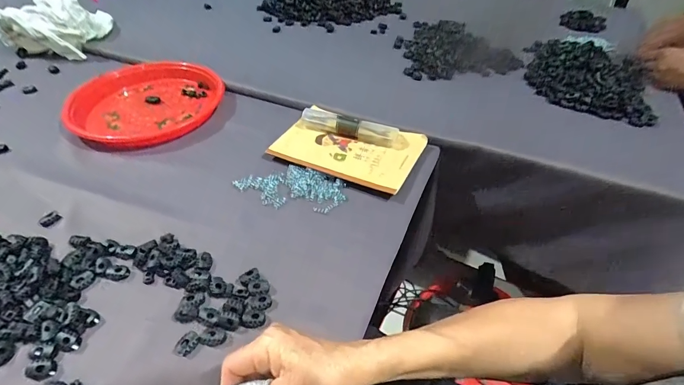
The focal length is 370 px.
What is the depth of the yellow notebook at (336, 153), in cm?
55.9
